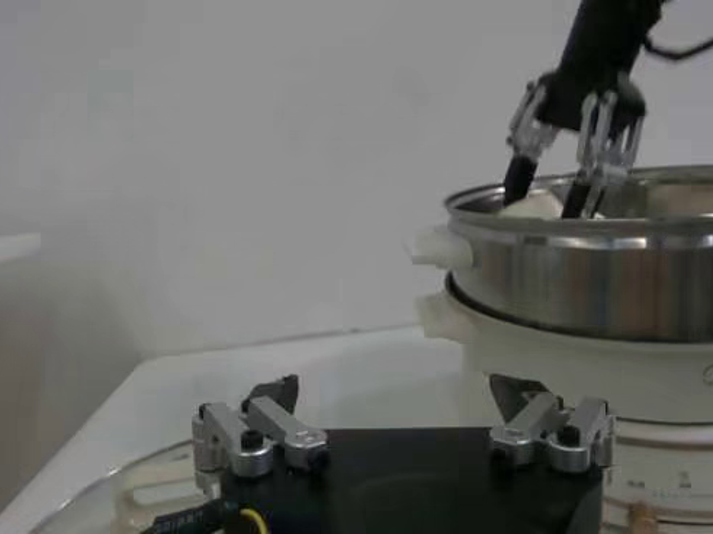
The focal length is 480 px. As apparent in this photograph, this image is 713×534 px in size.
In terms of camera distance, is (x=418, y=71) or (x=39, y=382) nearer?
(x=418, y=71)

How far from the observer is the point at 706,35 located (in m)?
0.633

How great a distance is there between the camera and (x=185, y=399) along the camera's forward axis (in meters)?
0.580

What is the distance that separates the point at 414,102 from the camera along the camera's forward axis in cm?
64.5

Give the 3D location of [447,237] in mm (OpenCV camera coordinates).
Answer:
(70, -23, 365)

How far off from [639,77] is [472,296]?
505 mm

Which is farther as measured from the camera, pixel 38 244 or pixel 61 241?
pixel 61 241

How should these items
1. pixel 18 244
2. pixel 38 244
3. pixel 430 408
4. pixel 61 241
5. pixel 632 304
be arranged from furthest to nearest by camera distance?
pixel 61 241, pixel 38 244, pixel 18 244, pixel 430 408, pixel 632 304

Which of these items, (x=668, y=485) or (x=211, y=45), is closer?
(x=668, y=485)

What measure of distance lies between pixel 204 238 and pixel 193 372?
186mm

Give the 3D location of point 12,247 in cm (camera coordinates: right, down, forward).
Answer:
(-40.1, -2.3, 56.2)

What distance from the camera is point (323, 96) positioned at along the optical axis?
640 mm

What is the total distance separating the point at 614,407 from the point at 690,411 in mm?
41

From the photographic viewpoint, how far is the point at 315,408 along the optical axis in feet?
1.729

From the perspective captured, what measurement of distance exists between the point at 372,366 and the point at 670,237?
413mm

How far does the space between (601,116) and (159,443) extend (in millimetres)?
499

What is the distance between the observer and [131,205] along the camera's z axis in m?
0.669

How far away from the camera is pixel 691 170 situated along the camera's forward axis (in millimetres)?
443

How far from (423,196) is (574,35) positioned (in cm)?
35.9

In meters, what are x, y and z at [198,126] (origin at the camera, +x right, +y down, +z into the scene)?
(-0.212, -0.188, 0.646)

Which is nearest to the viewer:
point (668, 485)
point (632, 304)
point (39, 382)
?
point (632, 304)

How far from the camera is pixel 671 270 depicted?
252 mm

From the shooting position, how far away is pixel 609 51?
31.1 cm
